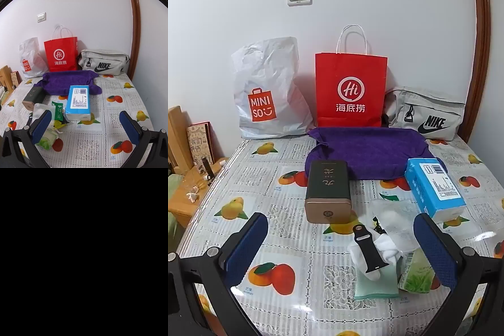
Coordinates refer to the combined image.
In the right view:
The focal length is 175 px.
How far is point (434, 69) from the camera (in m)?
0.59
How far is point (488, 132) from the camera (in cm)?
58.5
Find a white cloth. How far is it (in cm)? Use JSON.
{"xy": [387, 248], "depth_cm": 23.0}
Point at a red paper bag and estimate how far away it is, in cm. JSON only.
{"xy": [351, 89], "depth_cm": 52.3}
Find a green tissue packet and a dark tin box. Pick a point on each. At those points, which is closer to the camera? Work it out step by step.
Green tissue packet: pixel (417, 277), depth ≈ 19.5 cm
Dark tin box: pixel (328, 192), depth ≈ 30.1 cm
Depths: 19.5 < 30.1
Answer: green tissue packet
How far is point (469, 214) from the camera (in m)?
0.33
